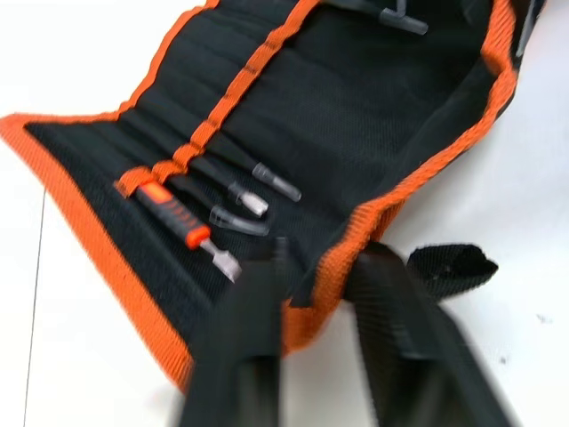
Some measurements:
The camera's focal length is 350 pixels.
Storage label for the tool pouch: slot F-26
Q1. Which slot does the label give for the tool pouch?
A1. Slot F-26

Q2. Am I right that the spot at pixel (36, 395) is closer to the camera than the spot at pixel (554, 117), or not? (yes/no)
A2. No.

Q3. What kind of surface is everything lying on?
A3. A plain white surface

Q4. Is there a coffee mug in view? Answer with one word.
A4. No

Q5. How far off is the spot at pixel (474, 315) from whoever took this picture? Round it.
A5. 11 centimetres.

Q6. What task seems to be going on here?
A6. The gripper seems to be handling or folding a fabric tool roll.

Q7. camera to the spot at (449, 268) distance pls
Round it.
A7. 9 centimetres.

